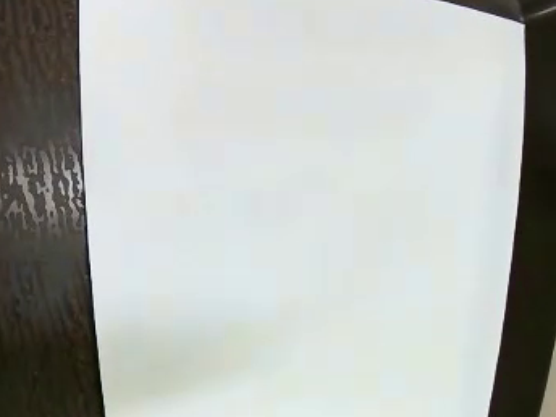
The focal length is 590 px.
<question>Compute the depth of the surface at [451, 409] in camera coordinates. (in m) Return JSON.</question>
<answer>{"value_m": 0.279}</answer>
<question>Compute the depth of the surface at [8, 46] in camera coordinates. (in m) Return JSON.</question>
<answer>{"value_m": 0.139}</answer>
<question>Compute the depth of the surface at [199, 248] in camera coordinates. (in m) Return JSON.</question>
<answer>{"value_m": 0.180}</answer>
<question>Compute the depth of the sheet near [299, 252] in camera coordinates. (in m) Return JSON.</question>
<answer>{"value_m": 0.204}</answer>
